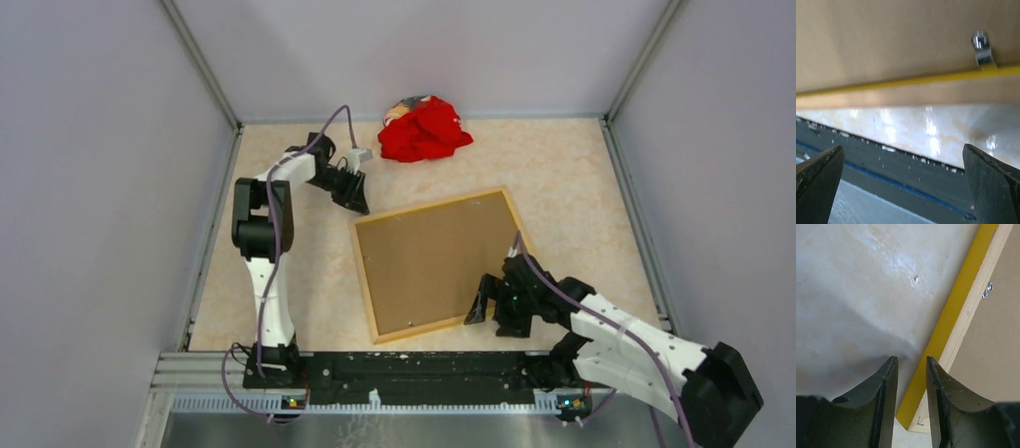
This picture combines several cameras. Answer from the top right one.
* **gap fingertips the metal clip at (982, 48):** 8.2 cm.
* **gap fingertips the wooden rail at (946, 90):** 5.2 cm.
